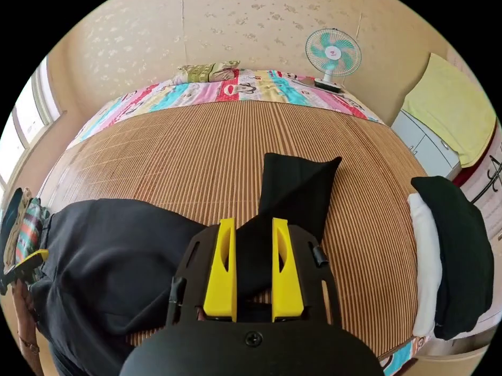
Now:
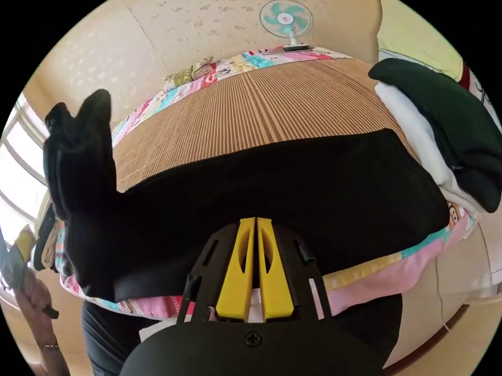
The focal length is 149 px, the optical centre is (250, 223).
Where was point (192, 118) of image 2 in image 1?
[200, 152]
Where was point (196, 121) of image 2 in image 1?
[207, 162]
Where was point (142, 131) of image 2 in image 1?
[131, 131]
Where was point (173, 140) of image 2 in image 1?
[170, 184]
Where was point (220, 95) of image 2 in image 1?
[244, 127]
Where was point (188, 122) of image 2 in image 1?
[194, 158]
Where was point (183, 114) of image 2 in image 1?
[189, 136]
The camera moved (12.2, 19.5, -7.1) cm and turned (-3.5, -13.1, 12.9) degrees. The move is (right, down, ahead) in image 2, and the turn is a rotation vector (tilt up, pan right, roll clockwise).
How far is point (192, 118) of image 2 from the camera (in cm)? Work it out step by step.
In image 1: (200, 152)
Lens distortion: too large to triangulate
Depth ≈ 43.3 cm
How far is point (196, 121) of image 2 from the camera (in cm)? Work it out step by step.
In image 1: (207, 162)
Lens distortion: too large to triangulate
Depth ≈ 41.3 cm
